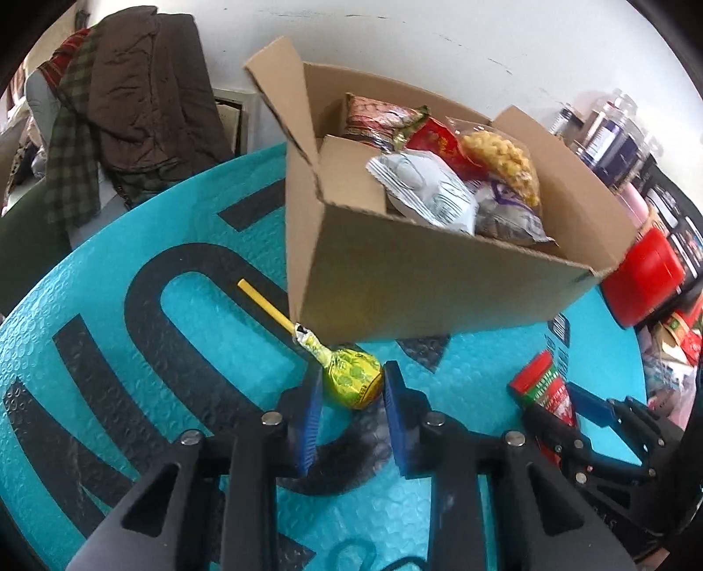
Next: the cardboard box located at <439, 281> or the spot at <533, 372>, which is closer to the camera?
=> the cardboard box located at <439, 281>
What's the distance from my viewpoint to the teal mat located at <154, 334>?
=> approx. 11 cm
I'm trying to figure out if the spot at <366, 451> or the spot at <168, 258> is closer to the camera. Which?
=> the spot at <366, 451>
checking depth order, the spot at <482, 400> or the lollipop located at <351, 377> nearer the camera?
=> the lollipop located at <351, 377>
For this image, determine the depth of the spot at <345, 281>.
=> approx. 9 cm
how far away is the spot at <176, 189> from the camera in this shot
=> approx. 16 cm
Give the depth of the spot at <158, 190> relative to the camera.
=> approx. 47 cm
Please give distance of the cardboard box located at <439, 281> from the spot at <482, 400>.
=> approx. 10 cm
